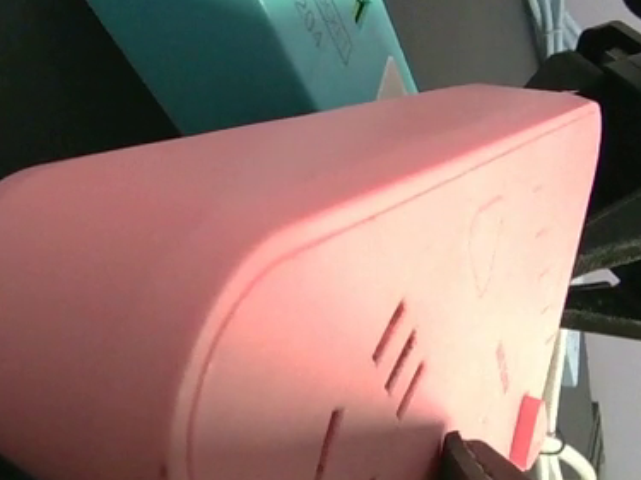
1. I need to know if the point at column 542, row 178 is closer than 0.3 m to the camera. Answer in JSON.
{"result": true}
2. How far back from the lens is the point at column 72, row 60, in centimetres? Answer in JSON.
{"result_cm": 10.9}
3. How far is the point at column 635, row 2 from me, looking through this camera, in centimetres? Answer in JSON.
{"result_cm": 21.3}
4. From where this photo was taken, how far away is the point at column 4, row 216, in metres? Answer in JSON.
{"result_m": 0.059}
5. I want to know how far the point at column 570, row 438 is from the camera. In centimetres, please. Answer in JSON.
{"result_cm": 59.3}
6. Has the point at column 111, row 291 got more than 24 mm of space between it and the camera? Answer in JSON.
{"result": true}
